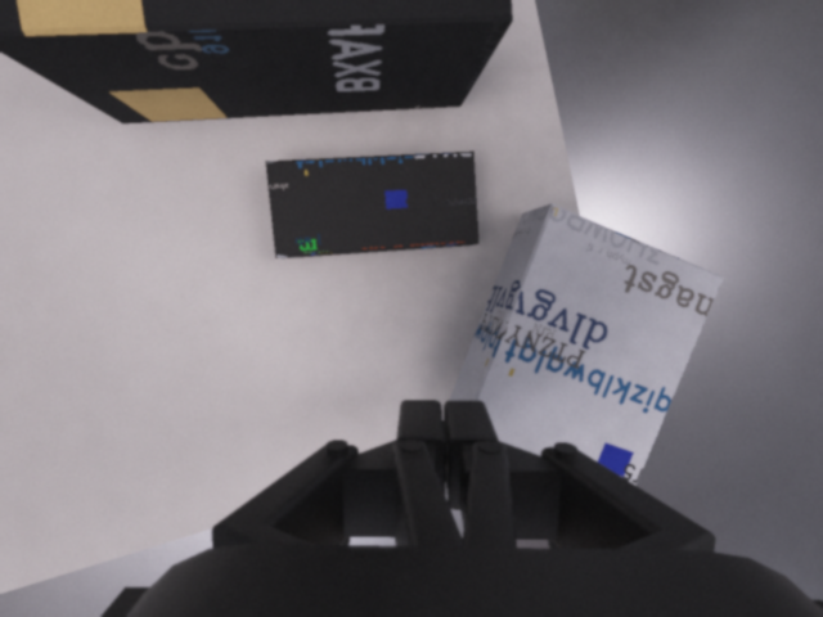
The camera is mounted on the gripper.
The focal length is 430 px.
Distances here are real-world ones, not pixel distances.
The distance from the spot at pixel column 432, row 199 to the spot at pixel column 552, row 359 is 6.1 cm.
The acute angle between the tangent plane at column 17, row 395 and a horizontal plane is 0 deg.
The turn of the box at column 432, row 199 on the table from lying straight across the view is 4 deg.
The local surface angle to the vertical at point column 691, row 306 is 90 deg.
